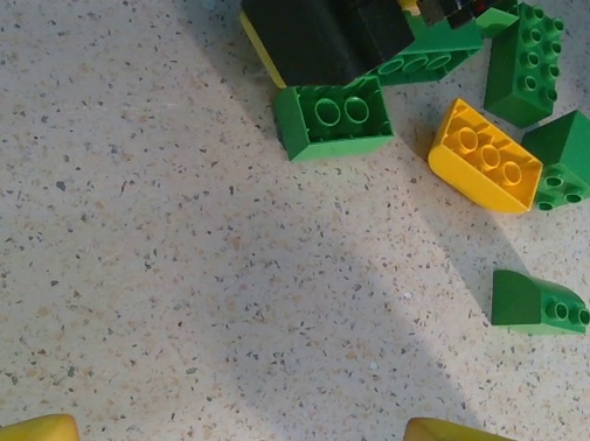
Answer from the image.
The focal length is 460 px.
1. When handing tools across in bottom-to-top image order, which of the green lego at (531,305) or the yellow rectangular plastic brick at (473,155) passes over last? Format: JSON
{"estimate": "the yellow rectangular plastic brick"}
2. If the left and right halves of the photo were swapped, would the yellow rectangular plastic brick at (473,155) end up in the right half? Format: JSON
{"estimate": "no"}
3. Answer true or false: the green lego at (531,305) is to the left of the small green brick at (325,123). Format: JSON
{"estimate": "false"}
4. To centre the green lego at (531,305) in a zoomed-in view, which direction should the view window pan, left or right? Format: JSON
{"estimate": "right"}
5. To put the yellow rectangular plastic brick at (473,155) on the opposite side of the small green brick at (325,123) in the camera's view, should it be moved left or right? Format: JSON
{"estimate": "left"}
